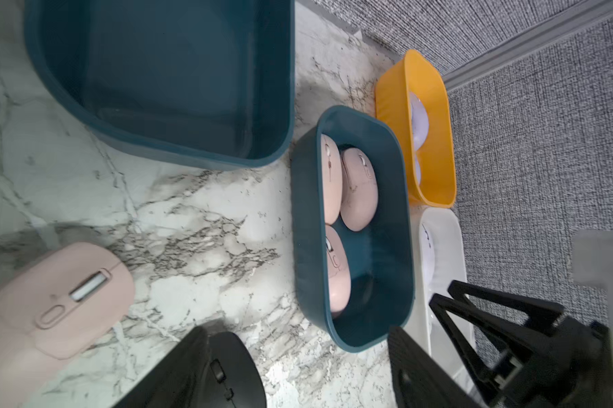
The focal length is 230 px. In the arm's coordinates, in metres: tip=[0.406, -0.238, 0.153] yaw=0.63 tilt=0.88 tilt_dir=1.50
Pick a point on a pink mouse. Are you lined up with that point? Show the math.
Pink mouse: at (26, 329)
Spot straight below the gripper: (197, 290)
Gap right in the image ≈ -0.095 m
Gap up in the image ≈ -0.004 m
Image right, in the arm's axes = (cos(yaw), sin(yaw)) = (cos(0.63), sin(0.63)) = (0.808, 0.589)
Image up, in the arm's axes = (-sin(yaw), cos(yaw)) = (-0.589, 0.808)
Move = gap right × image right + gap up × image up = -0.095 × (0.808, 0.589) + (-0.004) × (-0.589, 0.808) = (-0.074, -0.059) m
Goal = tip + move = (0.406, -0.238) + (-0.074, -0.059) = (0.332, -0.297) m
Distance to move = √((-0.074)² + (-0.059)²) = 0.095 m
Lined up (within 0.02 m)? 0.095 ≥ 0.02, so no
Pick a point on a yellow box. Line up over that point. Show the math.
Yellow box: at (441, 172)
Spot straight below the gripper: (197, 290)
Gap right in the image ≈ 0.407 m
Gap up in the image ≈ 0.163 m
Image right, in the arm's axes = (cos(yaw), sin(yaw)) = (cos(0.63), sin(0.63)) = (0.808, 0.589)
Image up, in the arm's axes = (-sin(yaw), cos(yaw)) = (-0.589, 0.808)
Move = gap right × image right + gap up × image up = 0.407 × (0.808, 0.589) + 0.163 × (-0.589, 0.808) = (0.233, 0.371) m
Goal = tip + move = (0.406, -0.238) + (0.233, 0.371) = (0.639, 0.133) m
Distance to move = √(0.233² + 0.371²) = 0.438 m
Lined up before moving (within 0.02 m)? 0.438 ≥ 0.02, so no
